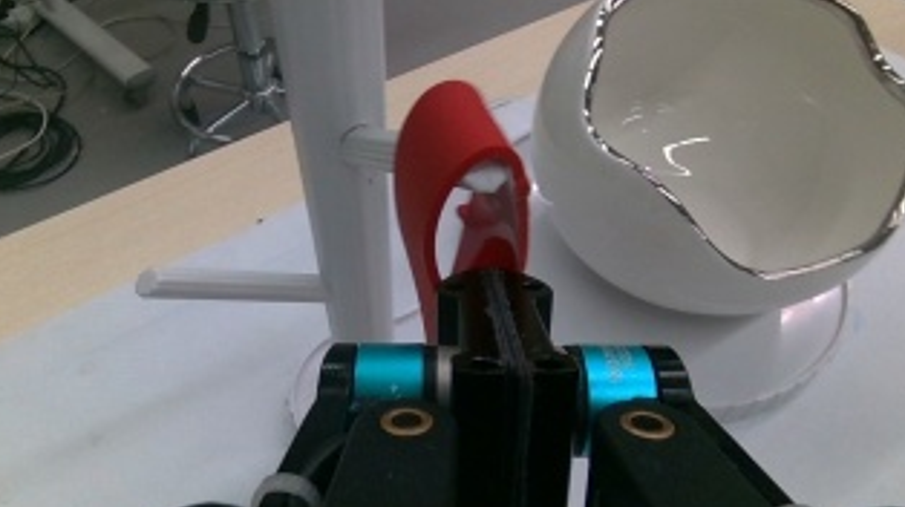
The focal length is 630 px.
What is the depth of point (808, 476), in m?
0.229
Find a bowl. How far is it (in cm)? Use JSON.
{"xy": [742, 136], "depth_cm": 26.1}
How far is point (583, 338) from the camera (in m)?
0.246
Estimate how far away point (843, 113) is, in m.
0.236
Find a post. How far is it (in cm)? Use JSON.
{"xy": [321, 122], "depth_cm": 12.1}
